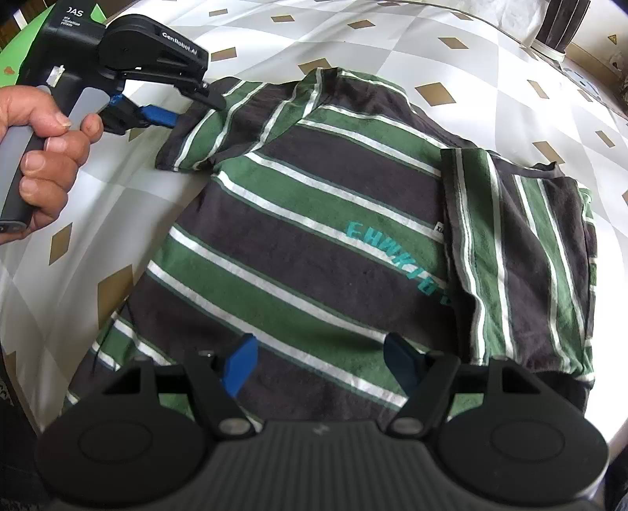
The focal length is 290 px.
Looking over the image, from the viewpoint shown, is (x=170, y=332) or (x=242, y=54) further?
(x=242, y=54)

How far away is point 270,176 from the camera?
0.214m

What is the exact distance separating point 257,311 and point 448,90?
35.4 centimetres

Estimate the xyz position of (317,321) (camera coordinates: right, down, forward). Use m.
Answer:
(-0.002, 0.031, 0.179)

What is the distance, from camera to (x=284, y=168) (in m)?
0.216

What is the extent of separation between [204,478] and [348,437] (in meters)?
0.030

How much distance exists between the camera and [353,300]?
182 millimetres

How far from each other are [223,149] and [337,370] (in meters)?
0.200

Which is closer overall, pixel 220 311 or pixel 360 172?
pixel 220 311

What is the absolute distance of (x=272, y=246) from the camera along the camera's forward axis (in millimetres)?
198

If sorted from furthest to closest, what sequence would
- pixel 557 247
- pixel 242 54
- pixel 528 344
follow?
1. pixel 242 54
2. pixel 557 247
3. pixel 528 344

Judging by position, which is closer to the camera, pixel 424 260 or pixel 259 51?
pixel 424 260

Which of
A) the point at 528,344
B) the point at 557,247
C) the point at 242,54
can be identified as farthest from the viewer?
the point at 242,54

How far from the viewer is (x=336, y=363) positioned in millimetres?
169

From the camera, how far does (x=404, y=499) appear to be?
36mm

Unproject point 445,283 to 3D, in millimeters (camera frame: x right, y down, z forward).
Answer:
(83, 8, 182)

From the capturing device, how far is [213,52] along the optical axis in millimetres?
363

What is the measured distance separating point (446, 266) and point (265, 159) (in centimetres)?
15.8

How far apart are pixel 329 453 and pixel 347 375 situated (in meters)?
0.121

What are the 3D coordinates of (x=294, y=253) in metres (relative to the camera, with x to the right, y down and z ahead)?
(-0.018, -0.012, 0.195)

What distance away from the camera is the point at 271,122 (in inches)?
9.15

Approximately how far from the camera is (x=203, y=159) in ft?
0.745

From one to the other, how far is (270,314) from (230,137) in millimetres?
164
